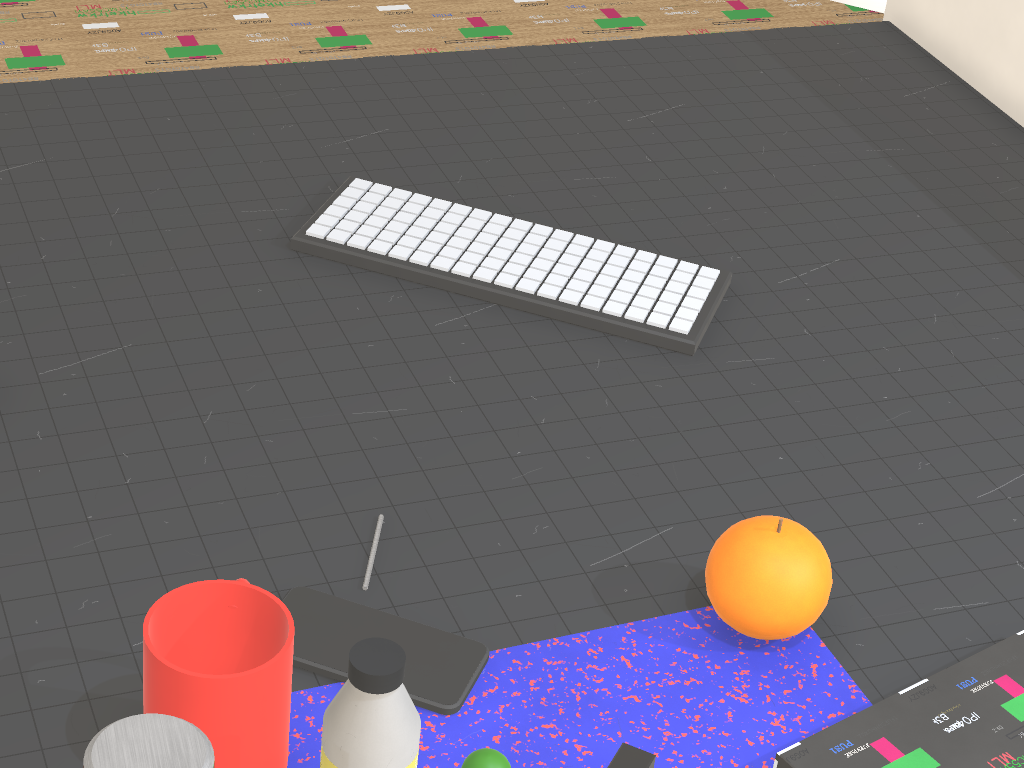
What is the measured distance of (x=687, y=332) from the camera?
160.8 cm

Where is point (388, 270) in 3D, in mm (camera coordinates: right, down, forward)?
(-104, -96, 1662)

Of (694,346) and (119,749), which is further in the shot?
(694,346)

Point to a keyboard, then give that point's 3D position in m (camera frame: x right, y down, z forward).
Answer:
[516,263], at (0.004, -0.102, 1.673)

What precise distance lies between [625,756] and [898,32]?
1275 mm

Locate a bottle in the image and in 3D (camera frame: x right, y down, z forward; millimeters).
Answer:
(372, 712), at (-73, 173, 1038)

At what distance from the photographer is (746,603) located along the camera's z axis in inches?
50.32

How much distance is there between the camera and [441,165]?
6.050 ft

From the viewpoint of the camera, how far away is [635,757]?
117.3 centimetres

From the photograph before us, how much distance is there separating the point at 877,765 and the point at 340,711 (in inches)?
13.73

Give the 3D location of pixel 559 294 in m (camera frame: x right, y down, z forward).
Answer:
(0.040, -0.075, 1.642)

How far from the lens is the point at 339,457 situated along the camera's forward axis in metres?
1.44

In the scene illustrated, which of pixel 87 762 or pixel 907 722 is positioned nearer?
pixel 87 762

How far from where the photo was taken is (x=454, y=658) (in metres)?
1.26

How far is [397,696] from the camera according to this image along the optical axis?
3.423ft

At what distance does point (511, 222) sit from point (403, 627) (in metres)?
0.55

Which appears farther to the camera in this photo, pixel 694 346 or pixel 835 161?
pixel 835 161

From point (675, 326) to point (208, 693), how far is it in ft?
2.11

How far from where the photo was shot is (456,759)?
1.20 m
